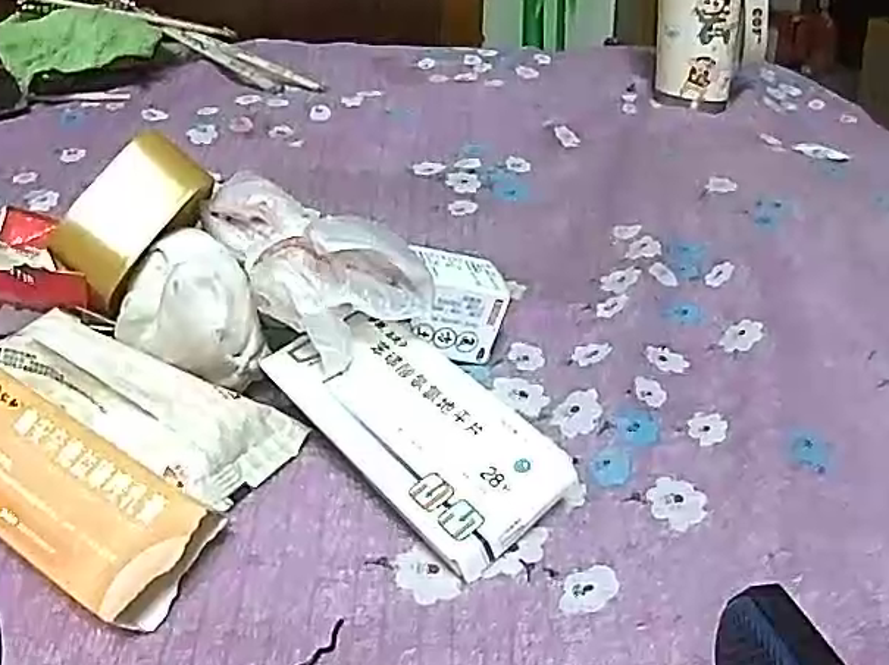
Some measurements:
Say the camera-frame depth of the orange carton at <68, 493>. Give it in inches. 10.5in.
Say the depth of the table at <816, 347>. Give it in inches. 15.2in.
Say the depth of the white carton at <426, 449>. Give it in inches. 11.6in.
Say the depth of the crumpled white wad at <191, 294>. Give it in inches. 12.4in.
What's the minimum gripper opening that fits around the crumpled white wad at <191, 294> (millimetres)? 50mm.
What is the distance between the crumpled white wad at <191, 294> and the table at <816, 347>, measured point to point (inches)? 11.2in.
